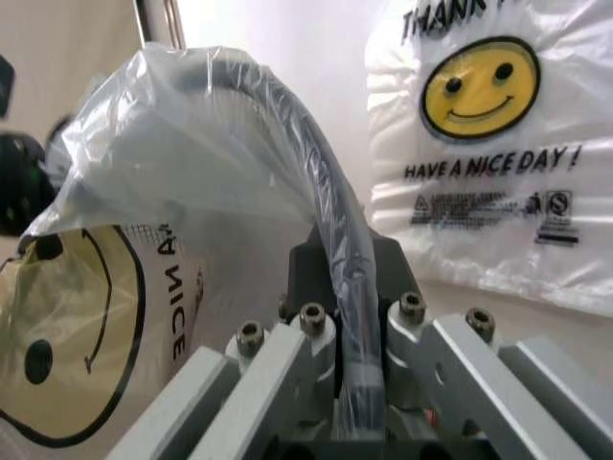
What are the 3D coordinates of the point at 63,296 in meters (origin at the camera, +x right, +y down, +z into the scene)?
(-0.140, 0.028, 0.179)

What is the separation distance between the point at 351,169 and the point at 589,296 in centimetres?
34.9

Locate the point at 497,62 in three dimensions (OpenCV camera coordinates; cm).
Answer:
(22.6, -14.9, 36.0)

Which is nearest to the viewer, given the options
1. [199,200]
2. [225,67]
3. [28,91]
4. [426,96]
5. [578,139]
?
[225,67]

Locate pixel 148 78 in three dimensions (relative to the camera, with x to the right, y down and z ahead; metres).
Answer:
(-0.072, -0.053, 0.142)

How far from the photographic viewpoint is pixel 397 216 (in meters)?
0.473

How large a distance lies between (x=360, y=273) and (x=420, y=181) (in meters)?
0.379

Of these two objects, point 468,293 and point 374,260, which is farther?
point 468,293

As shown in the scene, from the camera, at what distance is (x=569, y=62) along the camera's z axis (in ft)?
1.003

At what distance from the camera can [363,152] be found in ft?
1.763

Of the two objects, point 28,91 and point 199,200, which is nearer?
point 199,200

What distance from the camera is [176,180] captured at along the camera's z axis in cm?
15.4

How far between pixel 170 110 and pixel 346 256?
0.311ft

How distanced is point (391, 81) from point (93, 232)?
398 mm

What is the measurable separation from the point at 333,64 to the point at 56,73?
1.705m

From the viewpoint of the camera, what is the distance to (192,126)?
138 millimetres

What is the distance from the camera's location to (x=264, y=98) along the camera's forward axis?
0.408ft

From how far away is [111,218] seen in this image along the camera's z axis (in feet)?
0.562

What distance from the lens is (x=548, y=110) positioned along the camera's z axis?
0.327 m

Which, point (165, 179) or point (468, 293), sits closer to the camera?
point (165, 179)

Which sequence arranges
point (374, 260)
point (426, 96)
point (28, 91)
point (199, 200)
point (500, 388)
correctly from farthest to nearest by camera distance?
point (28, 91) > point (426, 96) > point (199, 200) > point (374, 260) > point (500, 388)

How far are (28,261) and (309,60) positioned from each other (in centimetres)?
51.4

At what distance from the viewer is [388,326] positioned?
3.65 inches
